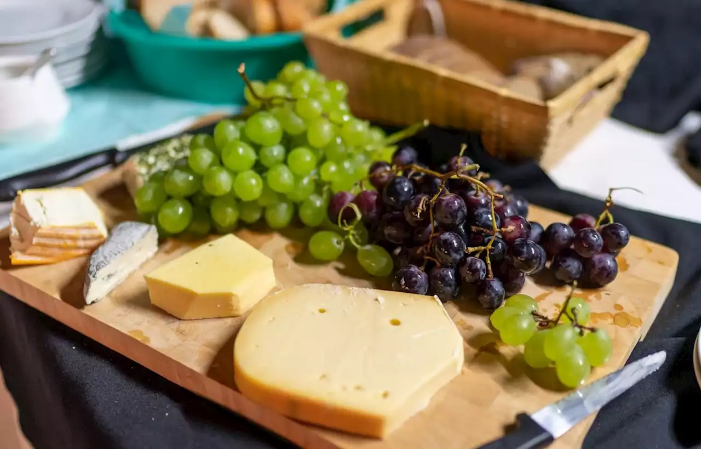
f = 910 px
Q: i need the depth for the point at (150, 321)
A: It's roughly 58.8 centimeters from the lens.
Q: Work out which of the point at (197, 206) and the green grape bunch at (553, 337) is closer to the camera.
A: That's the green grape bunch at (553, 337).
Q: Identify whichever of the point at (372, 376) and the point at (681, 324) lies farther from the camera.
A: The point at (681, 324), I'd say.
